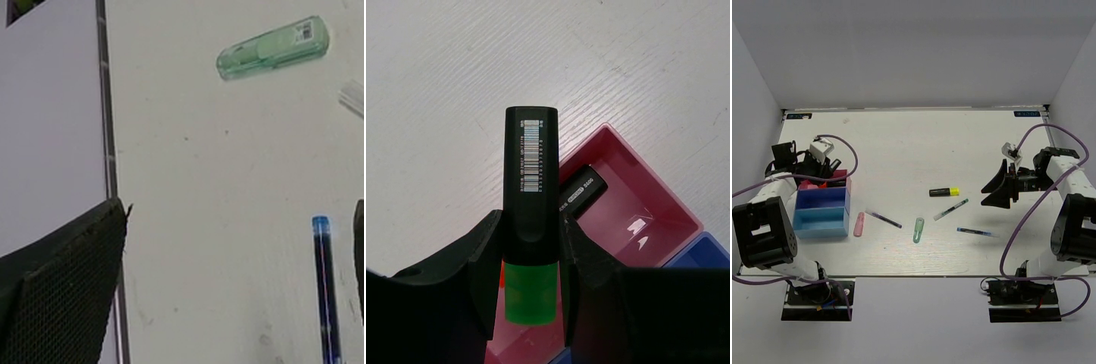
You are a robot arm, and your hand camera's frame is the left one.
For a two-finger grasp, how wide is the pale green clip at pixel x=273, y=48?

0.025 meters.

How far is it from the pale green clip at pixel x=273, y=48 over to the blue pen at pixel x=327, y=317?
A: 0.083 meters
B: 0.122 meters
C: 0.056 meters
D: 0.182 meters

D

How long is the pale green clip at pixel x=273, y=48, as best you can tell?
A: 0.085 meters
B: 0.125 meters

A

